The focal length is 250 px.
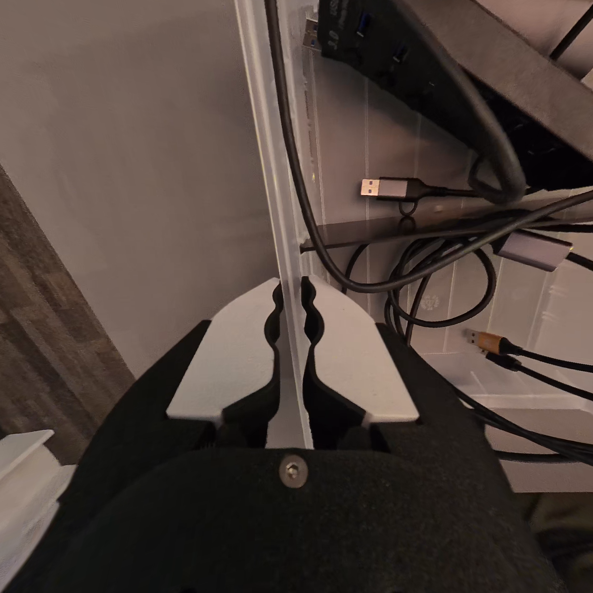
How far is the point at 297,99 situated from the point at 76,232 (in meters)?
0.23

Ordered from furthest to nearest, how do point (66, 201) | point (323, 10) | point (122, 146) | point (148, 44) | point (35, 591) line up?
point (66, 201) → point (122, 146) → point (148, 44) → point (323, 10) → point (35, 591)

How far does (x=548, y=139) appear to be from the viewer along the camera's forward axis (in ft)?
0.40

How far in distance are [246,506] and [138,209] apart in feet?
0.80

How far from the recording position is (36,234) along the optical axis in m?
1.08

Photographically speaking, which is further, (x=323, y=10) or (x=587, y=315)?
(x=587, y=315)

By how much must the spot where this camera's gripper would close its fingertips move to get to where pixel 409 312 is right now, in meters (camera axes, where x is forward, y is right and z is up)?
(0.083, 0.104, -0.023)

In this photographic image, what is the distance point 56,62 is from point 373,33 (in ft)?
0.74

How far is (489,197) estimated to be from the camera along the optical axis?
0.486 feet

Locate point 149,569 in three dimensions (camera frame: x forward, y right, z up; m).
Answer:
(0.038, -0.022, -0.041)

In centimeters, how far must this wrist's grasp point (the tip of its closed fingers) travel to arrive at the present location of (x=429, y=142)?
13.9

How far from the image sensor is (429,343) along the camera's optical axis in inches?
9.36

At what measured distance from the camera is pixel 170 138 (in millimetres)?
192

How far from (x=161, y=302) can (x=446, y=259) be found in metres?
0.25

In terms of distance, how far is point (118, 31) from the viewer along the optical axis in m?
0.17

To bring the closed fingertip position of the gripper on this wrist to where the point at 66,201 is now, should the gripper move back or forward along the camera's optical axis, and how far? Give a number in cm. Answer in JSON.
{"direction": "forward", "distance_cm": 7.9}

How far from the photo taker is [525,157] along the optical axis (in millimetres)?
142

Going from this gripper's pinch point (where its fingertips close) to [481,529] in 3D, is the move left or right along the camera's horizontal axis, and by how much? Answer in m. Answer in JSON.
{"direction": "right", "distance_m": 0.033}

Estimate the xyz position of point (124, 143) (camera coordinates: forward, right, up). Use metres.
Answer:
(0.198, -0.137, 0.122)

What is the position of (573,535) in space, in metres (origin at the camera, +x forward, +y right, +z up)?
(0.333, 0.371, -0.319)

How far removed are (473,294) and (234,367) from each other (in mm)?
220

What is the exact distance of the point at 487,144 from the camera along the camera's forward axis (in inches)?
3.95

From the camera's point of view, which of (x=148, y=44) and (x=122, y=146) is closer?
(x=148, y=44)

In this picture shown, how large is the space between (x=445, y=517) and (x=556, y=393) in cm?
26.5

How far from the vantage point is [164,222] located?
0.22 metres

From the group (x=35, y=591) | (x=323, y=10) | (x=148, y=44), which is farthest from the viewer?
(x=148, y=44)
